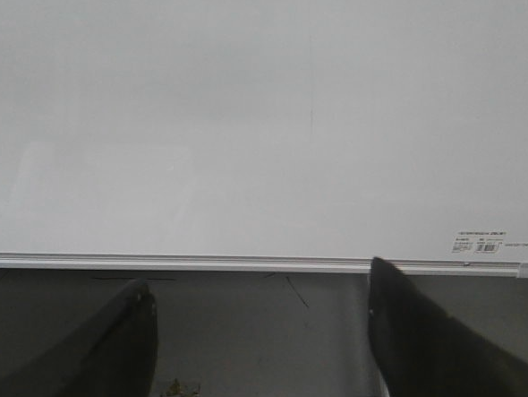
What is the remaining forward travel for the fingers to reach the small label near (x=481, y=244)? Use millimetres. Answer: Approximately 289 millimeters.
how far sideways is the small label near (x=481, y=244) from the tool tip
Use millimetres. Answer: Probably 212 millimeters right.
